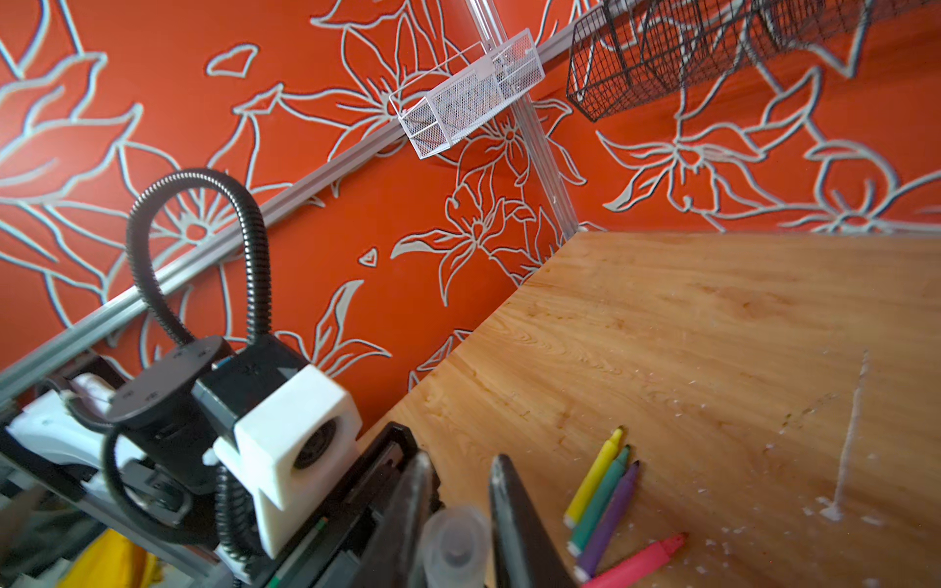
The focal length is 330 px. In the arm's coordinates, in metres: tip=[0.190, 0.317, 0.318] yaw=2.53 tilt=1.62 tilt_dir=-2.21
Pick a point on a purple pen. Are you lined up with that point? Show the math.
Purple pen: at (589, 560)
Spot straight below the gripper: below the picture
Gap right in the picture ≈ -0.024 m
Gap up in the picture ≈ 0.120 m
Picture right, in the arm's axes = (cos(yaw), sin(yaw)) = (cos(2.53), sin(2.53)) = (-0.819, 0.574)
Picture up, in the arm's axes = (-sin(yaw), cos(yaw)) = (-0.574, -0.819)
Move = gap right × picture right + gap up × picture up = -0.024 × (-0.819, 0.574) + 0.120 × (-0.574, -0.819) = (-0.049, -0.112) m
New position = tip + move = (0.190, 0.317) + (-0.049, -0.112) = (0.141, 0.205) m
Distance to move = √((-0.049)² + (-0.112)²) = 0.122 m
Lined up (within 0.02 m)? 0.122 ≥ 0.02, so no
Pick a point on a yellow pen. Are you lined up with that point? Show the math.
Yellow pen: at (609, 450)
Spot straight below the gripper: below the picture
Gap right in the picture ≈ 0.036 m
Gap up in the picture ≈ 0.207 m
Picture right, in the arm's axes = (cos(yaw), sin(yaw)) = (cos(2.53), sin(2.53)) = (-0.819, 0.574)
Picture up, in the arm's axes = (-sin(yaw), cos(yaw)) = (-0.574, -0.819)
Move = gap right × picture right + gap up × picture up = 0.036 × (-0.819, 0.574) + 0.207 × (-0.574, -0.819) = (-0.148, -0.149) m
New position = tip + move = (0.190, 0.317) + (-0.148, -0.149) = (0.042, 0.168) m
Distance to move = √((-0.148)² + (-0.149)²) = 0.210 m
Lined up (within 0.02 m)? 0.210 ≥ 0.02, so no
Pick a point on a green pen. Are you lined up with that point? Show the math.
Green pen: at (583, 531)
Spot straight below the gripper: below the picture
Gap right in the picture ≈ -0.021 m
Gap up in the picture ≈ 0.142 m
Picture right, in the arm's axes = (cos(yaw), sin(yaw)) = (cos(2.53), sin(2.53)) = (-0.819, 0.574)
Picture up, in the arm's axes = (-sin(yaw), cos(yaw)) = (-0.574, -0.819)
Move = gap right × picture right + gap up × picture up = -0.021 × (-0.819, 0.574) + 0.142 × (-0.574, -0.819) = (-0.064, -0.128) m
New position = tip + move = (0.190, 0.317) + (-0.064, -0.128) = (0.126, 0.189) m
Distance to move = √((-0.064)² + (-0.128)²) = 0.143 m
Lined up (within 0.02 m)? 0.143 ≥ 0.02, so no
